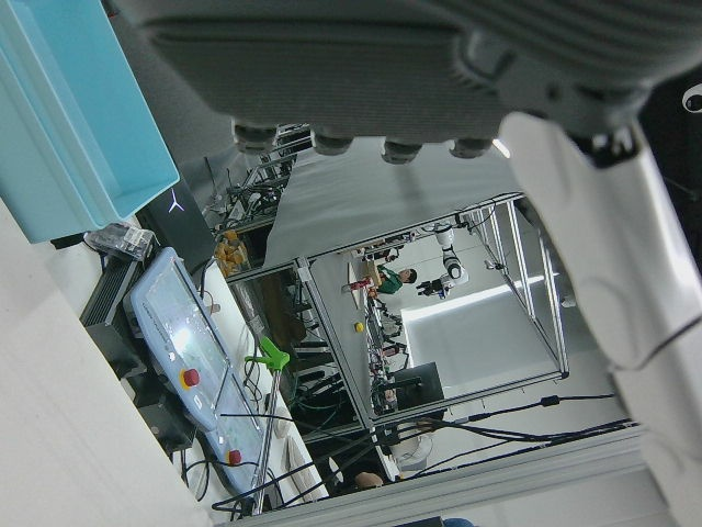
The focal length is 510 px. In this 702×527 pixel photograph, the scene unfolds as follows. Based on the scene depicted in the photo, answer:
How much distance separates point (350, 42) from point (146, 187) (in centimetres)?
80.1

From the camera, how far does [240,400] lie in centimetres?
111.9

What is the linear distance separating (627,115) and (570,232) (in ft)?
0.107

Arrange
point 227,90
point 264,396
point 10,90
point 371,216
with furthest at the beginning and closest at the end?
point 371,216 > point 264,396 > point 10,90 > point 227,90

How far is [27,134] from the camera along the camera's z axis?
1.897 feet

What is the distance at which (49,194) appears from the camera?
60.6cm

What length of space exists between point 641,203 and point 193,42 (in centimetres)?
9.4

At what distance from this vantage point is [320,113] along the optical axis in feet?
0.338

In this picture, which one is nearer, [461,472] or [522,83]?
[522,83]

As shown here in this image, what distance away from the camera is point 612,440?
0.788m

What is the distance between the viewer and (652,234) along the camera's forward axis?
10.9 cm

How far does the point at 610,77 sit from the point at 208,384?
3.104ft

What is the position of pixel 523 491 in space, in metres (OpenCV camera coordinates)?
(0.269, 0.362, 0.798)

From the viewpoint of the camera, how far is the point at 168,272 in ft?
3.021

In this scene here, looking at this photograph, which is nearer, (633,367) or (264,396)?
(633,367)

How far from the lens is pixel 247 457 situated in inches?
44.60

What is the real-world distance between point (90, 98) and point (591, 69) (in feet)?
2.769

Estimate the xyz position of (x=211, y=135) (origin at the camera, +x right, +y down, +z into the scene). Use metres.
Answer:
(-0.426, -0.379, 1.528)

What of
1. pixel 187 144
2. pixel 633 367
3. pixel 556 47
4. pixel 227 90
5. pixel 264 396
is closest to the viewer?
pixel 556 47

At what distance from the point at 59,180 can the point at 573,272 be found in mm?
629

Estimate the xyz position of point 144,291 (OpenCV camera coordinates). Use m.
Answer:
(-0.339, 0.049, 0.824)

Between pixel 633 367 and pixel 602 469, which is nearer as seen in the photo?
pixel 633 367

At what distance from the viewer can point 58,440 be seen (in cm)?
58.4
